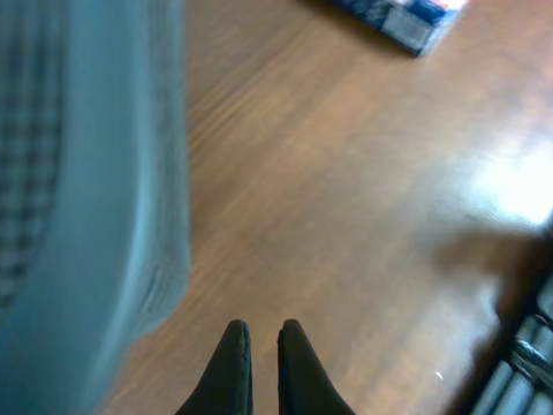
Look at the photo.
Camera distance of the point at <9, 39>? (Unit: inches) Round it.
~15 inches
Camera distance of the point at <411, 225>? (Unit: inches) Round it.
~14 inches
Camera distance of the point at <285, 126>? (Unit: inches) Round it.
~15 inches
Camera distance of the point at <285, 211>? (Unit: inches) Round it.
~14 inches
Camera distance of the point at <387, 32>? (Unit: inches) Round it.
~16 inches
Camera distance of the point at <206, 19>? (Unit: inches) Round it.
~16 inches
